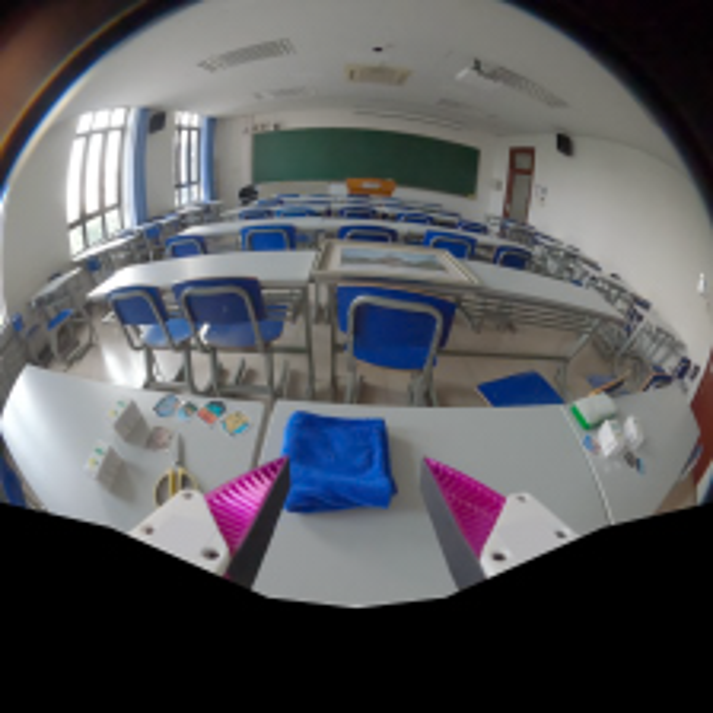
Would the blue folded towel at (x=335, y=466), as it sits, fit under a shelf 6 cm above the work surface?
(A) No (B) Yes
(B) Yes
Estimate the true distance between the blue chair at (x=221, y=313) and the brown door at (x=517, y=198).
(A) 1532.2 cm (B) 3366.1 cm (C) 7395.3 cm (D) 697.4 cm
(D) 697.4 cm
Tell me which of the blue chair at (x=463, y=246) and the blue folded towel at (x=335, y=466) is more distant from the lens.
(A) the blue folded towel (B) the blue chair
(B) the blue chair
